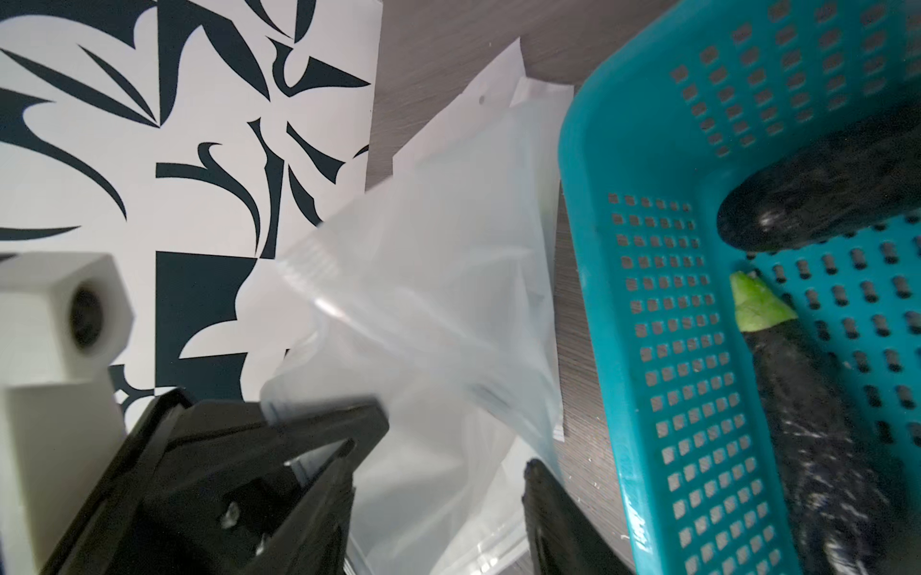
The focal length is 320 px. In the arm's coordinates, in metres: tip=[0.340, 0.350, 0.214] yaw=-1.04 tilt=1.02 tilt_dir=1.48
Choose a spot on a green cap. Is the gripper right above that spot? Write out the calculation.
Green cap: at (762, 310)
Where the gripper would land: (598, 416)
Gap right in the image ≈ 0.045 m
Gap up in the image ≈ 0.047 m
Image right, in the arm's axes = (cos(yaw), sin(yaw)) = (cos(-1.04), sin(-1.04)) = (0.506, -0.862)
Image up, in the arm's axes = (-sin(yaw), cos(yaw)) = (0.862, 0.506)
Move = gap right · image right + gap up · image up = 0.045 · (0.506, -0.862) + 0.047 · (0.862, 0.506) = (0.063, -0.015) m
Goal = tip + move = (0.340, 0.350) + (0.063, -0.015) = (0.403, 0.335) m
Distance to move = √(0.063² + (-0.015)²) = 0.065 m
Lined up (within 0.02 m)? 0.065 ≥ 0.02, so no
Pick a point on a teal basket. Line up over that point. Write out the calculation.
Teal basket: at (740, 78)
Where the gripper would land: (598, 416)
Gap right in the image ≈ 0.046 m
Gap up in the image ≈ 0.143 m
Image right, in the arm's axes = (cos(yaw), sin(yaw)) = (cos(-1.04), sin(-1.04)) = (0.506, -0.862)
Image up, in the arm's axes = (-sin(yaw), cos(yaw)) = (0.862, 0.506)
Move = gap right · image right + gap up · image up = 0.046 · (0.506, -0.862) + 0.143 · (0.862, 0.506) = (0.147, 0.033) m
Goal = tip + move = (0.340, 0.350) + (0.147, 0.033) = (0.487, 0.383) m
Distance to move = √(0.147² + 0.033²) = 0.151 m
Lined up before the move (within 0.02 m)? 0.151 ≥ 0.02, so no
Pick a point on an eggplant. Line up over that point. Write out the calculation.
Eggplant: at (817, 470)
Where the gripper would land: (598, 416)
Gap right in the image ≈ 0.062 m
Gap up in the image ≈ -0.018 m
Image right, in the arm's axes = (cos(yaw), sin(yaw)) = (cos(-1.04), sin(-1.04)) = (0.506, -0.862)
Image up, in the arm's axes = (-sin(yaw), cos(yaw)) = (0.862, 0.506)
Move = gap right · image right + gap up · image up = 0.062 · (0.506, -0.862) + (-0.018) · (0.862, 0.506) = (0.016, -0.063) m
Goal = tip + move = (0.340, 0.350) + (0.016, -0.063) = (0.356, 0.287) m
Distance to move = √(0.016² + (-0.063)²) = 0.065 m
Lined up before the move (within 0.02 m)? 0.065 ≥ 0.02, so no
